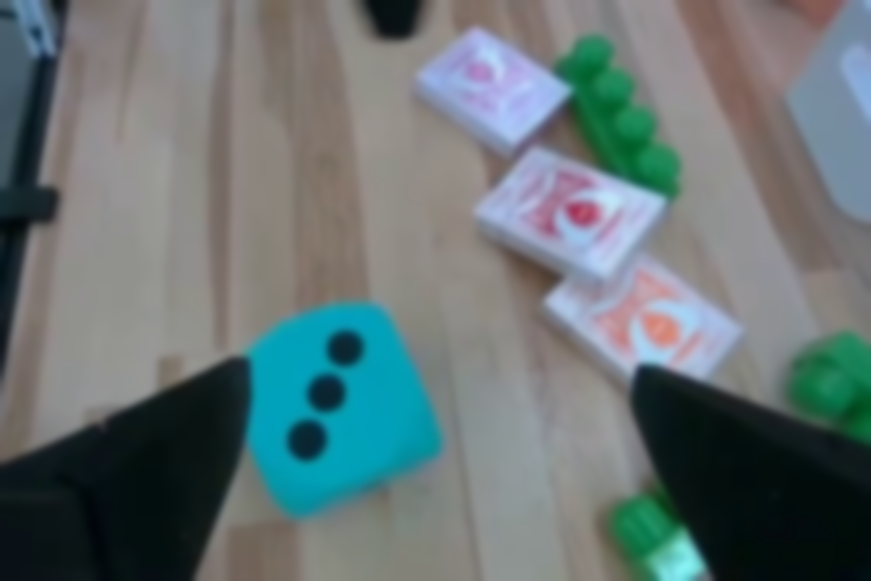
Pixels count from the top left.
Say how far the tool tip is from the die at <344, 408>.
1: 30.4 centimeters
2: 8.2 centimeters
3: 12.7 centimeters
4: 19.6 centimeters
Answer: 3
